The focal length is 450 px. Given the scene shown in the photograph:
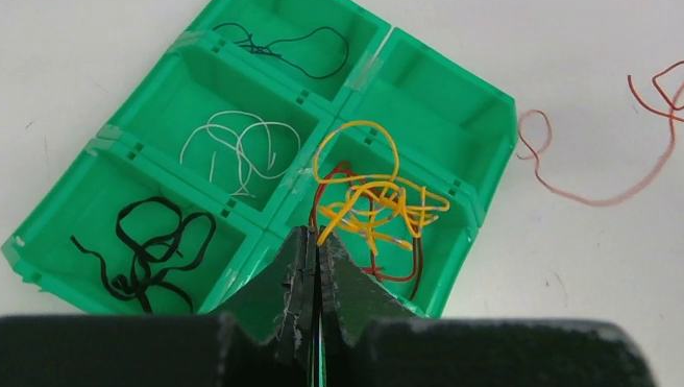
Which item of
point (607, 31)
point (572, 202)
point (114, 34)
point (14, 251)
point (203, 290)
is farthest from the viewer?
point (607, 31)

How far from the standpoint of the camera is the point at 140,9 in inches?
18.74

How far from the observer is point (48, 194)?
0.372 metres

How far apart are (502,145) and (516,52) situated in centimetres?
17.0

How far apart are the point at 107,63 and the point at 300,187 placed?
0.255m

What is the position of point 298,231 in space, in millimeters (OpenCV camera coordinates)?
(-13, 11, 135)

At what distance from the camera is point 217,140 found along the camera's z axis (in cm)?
45.0

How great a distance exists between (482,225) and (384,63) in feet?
0.677

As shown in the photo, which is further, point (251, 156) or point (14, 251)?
point (251, 156)

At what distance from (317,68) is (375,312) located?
447 mm

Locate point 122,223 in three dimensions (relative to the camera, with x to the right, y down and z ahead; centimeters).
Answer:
(-19.9, 2.7, 40.1)

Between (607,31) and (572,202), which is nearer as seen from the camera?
(572,202)

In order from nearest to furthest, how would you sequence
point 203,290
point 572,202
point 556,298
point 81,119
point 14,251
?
1. point 14,251
2. point 203,290
3. point 81,119
4. point 556,298
5. point 572,202

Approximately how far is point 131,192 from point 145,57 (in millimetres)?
151

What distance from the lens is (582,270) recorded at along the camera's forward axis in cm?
51.1

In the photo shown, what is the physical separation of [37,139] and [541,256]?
1.745 ft

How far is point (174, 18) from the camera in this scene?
18.99 inches

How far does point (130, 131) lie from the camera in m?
0.406

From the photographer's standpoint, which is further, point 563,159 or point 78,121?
point 563,159

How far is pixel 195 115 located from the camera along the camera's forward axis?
452mm

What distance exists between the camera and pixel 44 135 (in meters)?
0.420

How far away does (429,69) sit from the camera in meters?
0.463

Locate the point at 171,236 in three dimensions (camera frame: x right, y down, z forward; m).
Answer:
(-0.154, 0.038, 0.402)
